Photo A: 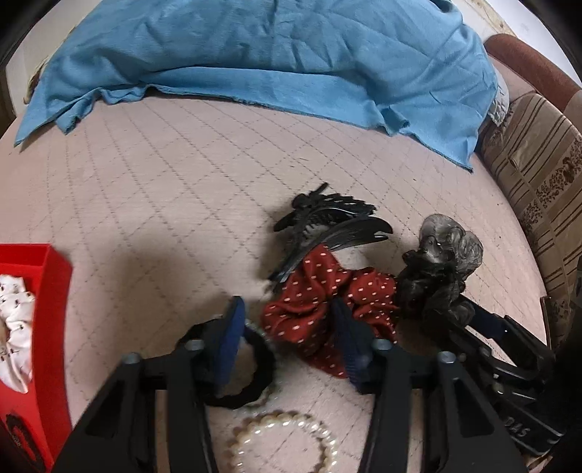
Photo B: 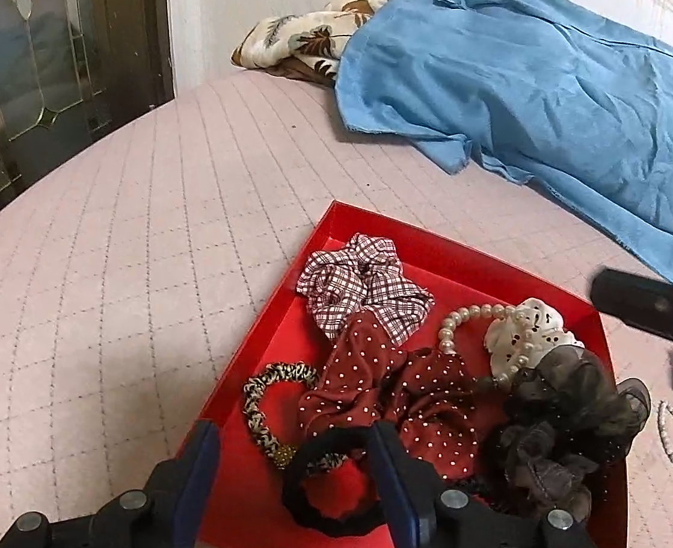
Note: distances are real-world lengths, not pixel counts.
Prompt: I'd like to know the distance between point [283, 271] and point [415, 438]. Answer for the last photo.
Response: 0.155 meters

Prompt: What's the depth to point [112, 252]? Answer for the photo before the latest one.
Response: 0.130 meters

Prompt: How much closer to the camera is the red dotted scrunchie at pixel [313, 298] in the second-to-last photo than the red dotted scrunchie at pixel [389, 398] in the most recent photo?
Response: 0.045 meters

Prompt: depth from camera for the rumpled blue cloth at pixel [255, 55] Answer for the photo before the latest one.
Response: 0.238 meters

